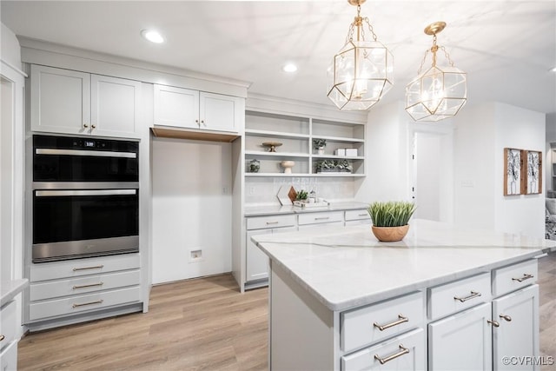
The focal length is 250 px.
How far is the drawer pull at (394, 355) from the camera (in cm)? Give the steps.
Endpoints: (377, 360), (408, 348)
Physical size ≈ 13.2 cm
Size in pixels = √((408 − 377)² + (360 − 348)²) = 33 px
Distance = focal length × physical size / size in pixels = 250 × 13.2 / 33 = 100.0 cm
